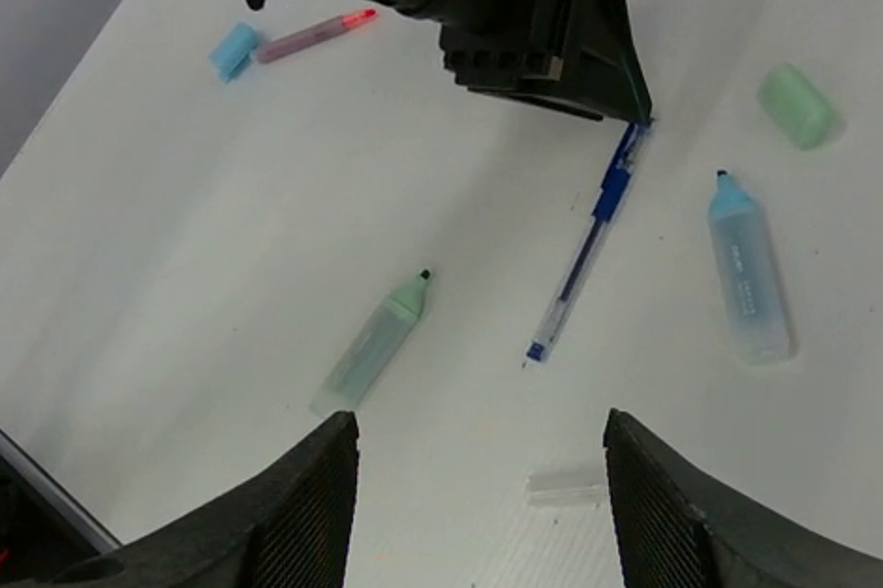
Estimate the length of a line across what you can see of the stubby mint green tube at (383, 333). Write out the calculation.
Actual size ≈ 10.0 cm
Endpoints: (325, 415), (427, 272)
Apparent size = √((427 − 325)² + (415 − 272)²) = 176 px
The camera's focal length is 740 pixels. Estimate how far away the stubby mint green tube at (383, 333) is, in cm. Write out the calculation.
Depth = focal length × actual size / apparent size = 740 × 10.0 / 176 = 42.0 cm
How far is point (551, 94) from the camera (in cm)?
32.8
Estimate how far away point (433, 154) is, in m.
0.458
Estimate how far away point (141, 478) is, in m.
0.459
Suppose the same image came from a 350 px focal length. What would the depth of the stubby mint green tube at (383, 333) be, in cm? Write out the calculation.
Depth = focal length × actual size / apparent size = 350 × 10.0 / 176 = 19.9 cm
